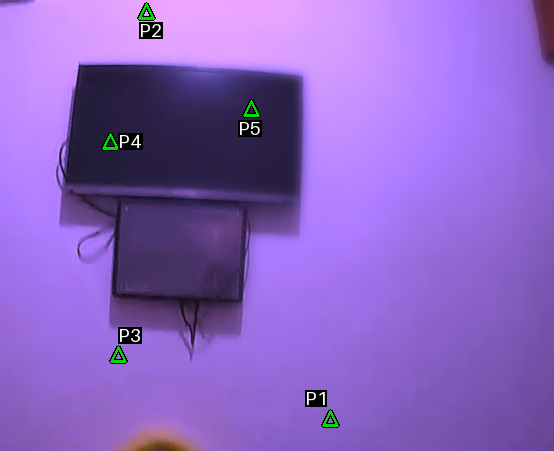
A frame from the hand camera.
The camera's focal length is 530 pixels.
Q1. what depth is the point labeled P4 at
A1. Somewhere near 161 centimeters.

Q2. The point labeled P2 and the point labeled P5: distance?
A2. Roughly 54 centimeters in a straight line.

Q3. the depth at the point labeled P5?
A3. The point labeled P5 sits about 170 centimeters away.

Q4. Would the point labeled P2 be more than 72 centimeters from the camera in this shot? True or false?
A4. true

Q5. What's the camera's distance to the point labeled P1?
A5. 168 centimeters or so.

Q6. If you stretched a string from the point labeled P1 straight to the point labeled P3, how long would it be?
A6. The distance is about 73 centimeters.

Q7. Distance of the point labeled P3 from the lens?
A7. I'd estimate 159 centimeters.

